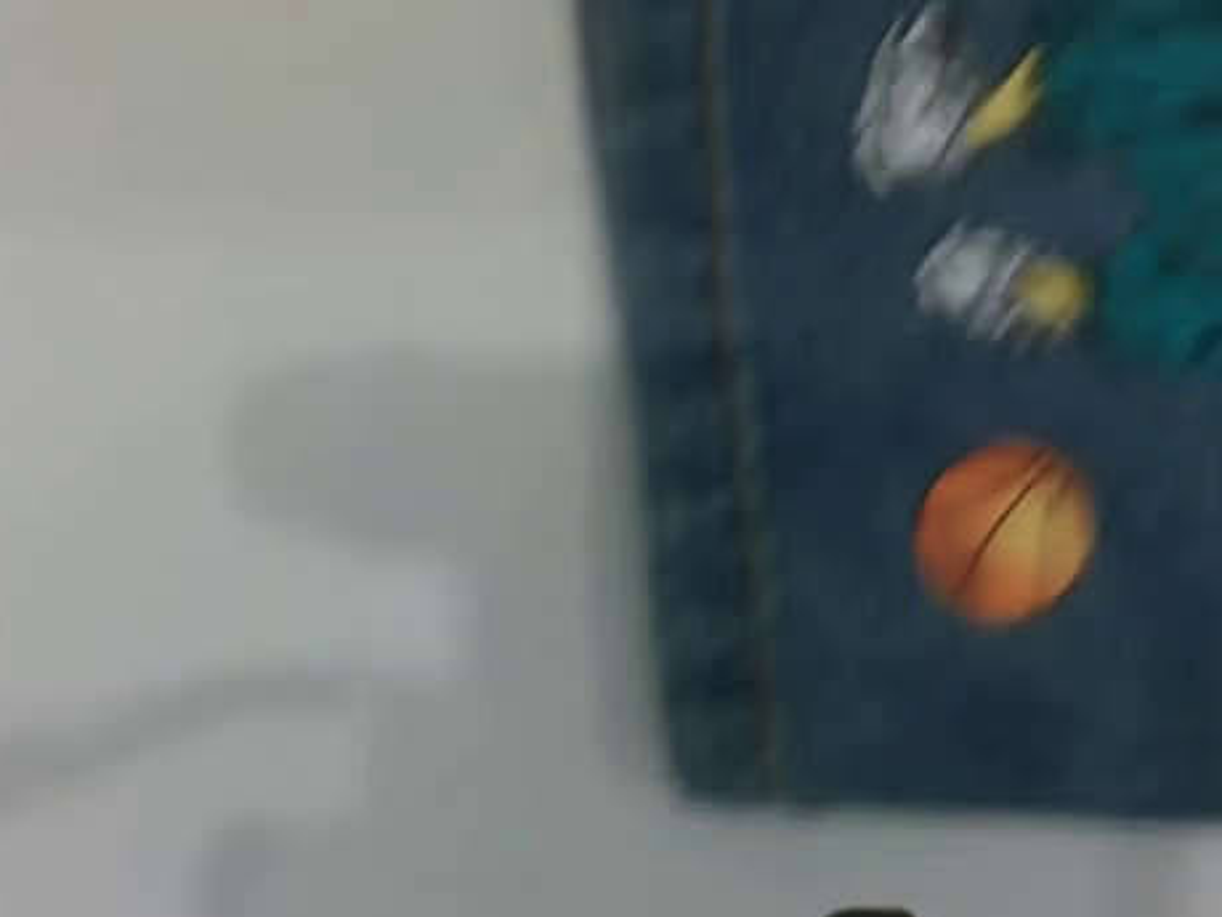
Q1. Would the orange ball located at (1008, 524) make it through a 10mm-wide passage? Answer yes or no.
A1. no

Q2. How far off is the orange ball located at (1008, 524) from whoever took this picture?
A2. Around 25.6cm.

